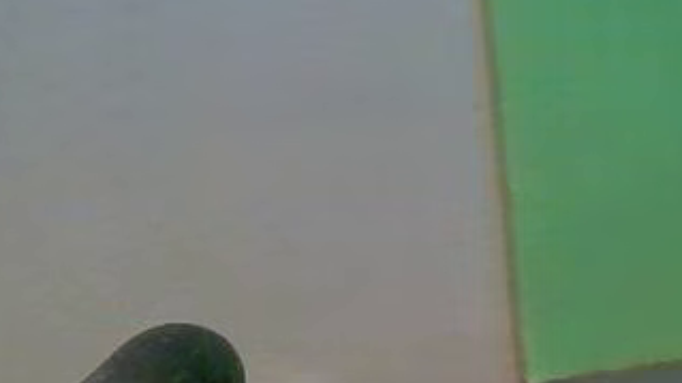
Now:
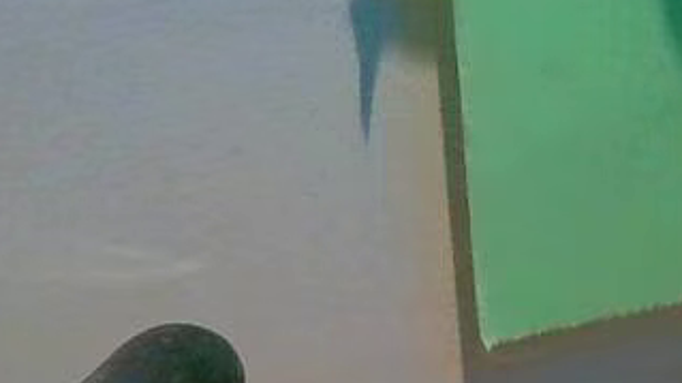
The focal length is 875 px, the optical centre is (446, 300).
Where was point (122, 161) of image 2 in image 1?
[178, 253]
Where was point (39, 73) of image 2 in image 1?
[91, 171]
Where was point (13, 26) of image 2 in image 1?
[63, 127]
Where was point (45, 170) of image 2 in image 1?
[101, 264]
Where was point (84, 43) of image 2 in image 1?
[135, 140]
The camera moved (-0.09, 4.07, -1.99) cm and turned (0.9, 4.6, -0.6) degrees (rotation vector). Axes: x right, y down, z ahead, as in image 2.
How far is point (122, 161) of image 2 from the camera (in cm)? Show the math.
Same point in image 1: (178, 253)
Lens distortion: small
Corrected for the turn = (178, 253) rotated by (-0.9, -4.6, 0.6) degrees = (100, 262)
Shift in y = 262 - 161 = 101 px
Pixels from centre = 262 - 300 = -38 px
Depth = (focal length * move down - pixels from centre * move ahead) / shift = (875 * 4.07 - (-38) * (-1.99)) / 101 = (3561.25 - 75.62) / 101 = 3485.63 / 101 = 34.5 cm
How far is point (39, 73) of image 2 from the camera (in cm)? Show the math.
Same point in image 1: (91, 171)
Lens distortion: small
Corrected for the turn = (91, 171) rotated by (-0.9, -4.6, 0.6) degrees = (9, 176)
Shift in y = 176 - 73 = 103 px
Pixels from centre = 176 - 300 = -124 px
Depth = (focal length * move down - pixels from centre * move ahead) / shift = (875 * 4.07 - (-124) * (-1.99)) / 103 = (3561.25 - 246.76) / 103 = 3314.49 / 103 = 32.2 cm
